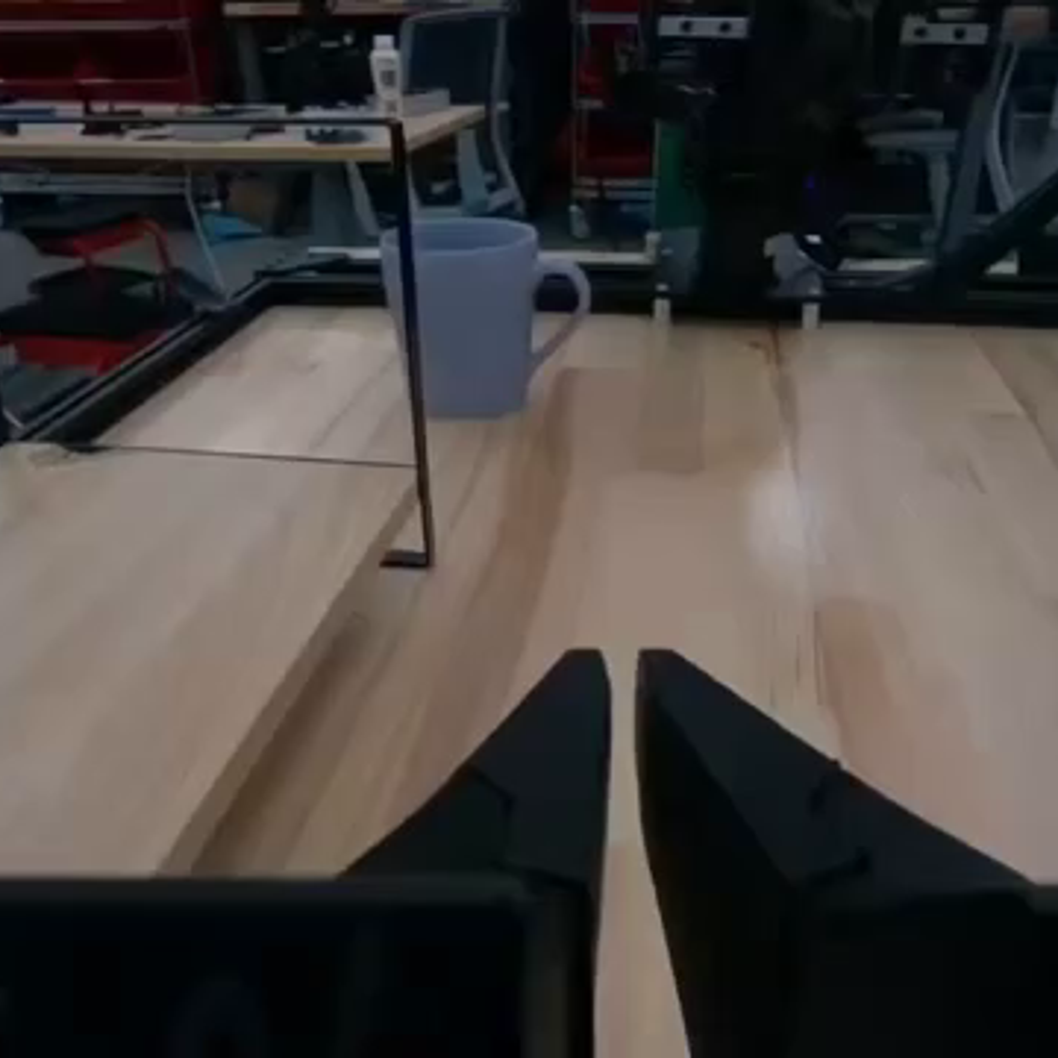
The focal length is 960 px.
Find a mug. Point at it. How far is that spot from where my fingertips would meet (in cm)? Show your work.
Where the fingertips would meet: pixel (639, 704), depth ~ 11.0 cm
Mug: pixel (480, 265), depth ~ 50.1 cm
Ahead = object depth - fingertip depth = 50.1 - 11.0 = 39.1 cm
Right of the fingertips ~ -4.7 cm
Down from the fingertips ~ -16.2 cm
Straight-line distance = sqrt(ahead**2 + right**2 + down**2) = sqrt(39.1**2 + (-4.7)**2 + (-16.2)**2) = 42.6 cm
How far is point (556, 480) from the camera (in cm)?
48.1
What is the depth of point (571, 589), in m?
0.40
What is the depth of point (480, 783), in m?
0.07
